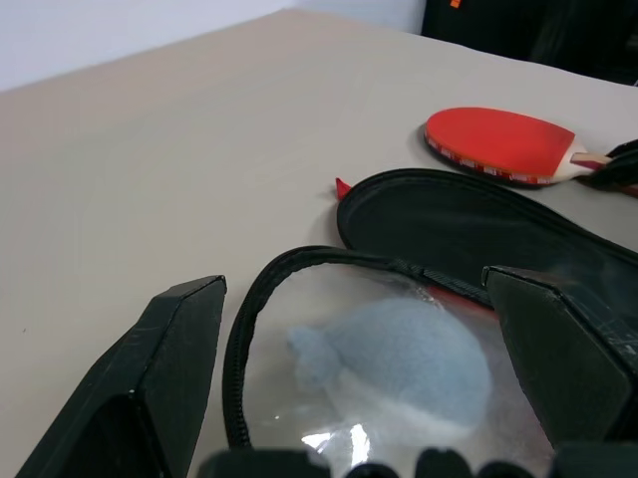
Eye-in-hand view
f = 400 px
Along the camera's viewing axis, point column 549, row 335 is 7.5 cm out.
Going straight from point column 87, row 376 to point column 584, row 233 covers 31.0 cm.
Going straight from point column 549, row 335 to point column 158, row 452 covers 7.4 cm.
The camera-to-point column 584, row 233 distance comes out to 27.4 cm.
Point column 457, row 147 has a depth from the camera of 34.7 cm.
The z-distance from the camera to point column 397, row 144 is 36.7 cm.
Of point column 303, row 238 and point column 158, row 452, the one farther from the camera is point column 303, row 238.
